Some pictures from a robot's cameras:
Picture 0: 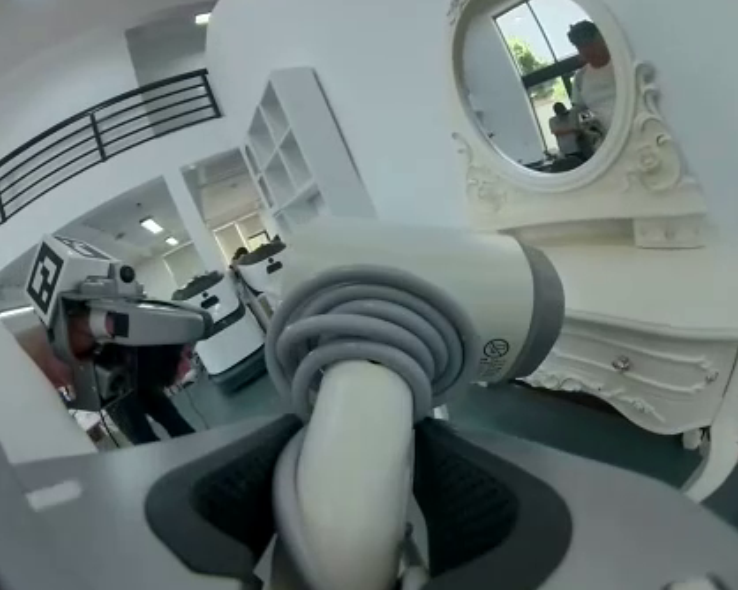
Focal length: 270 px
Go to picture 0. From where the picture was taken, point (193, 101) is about 105.1 inches away.
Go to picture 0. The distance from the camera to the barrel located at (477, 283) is 4.0 inches.
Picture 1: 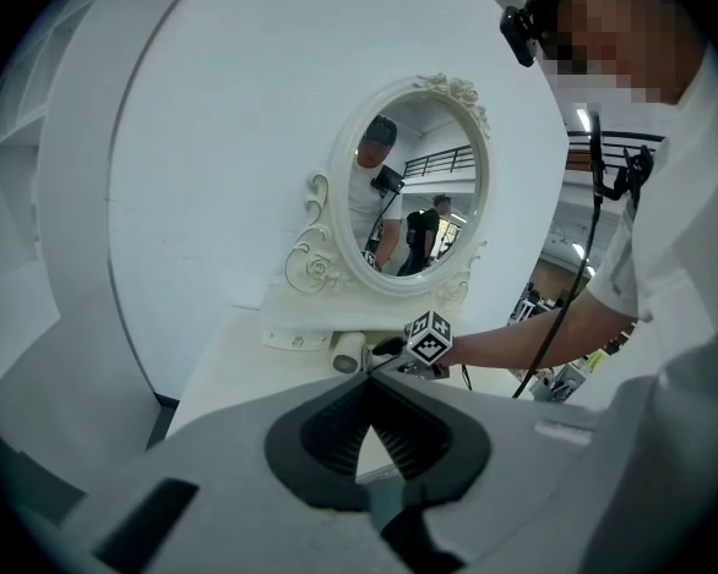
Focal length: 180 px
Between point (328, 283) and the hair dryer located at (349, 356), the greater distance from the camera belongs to point (328, 283).
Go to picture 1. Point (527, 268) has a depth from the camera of 31.4 inches.
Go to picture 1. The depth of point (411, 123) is 16.5 inches.
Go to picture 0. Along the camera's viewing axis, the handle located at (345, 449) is 2.8 inches out.
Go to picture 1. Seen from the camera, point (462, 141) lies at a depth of 18.3 inches.
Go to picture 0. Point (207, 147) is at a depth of 109.4 inches.
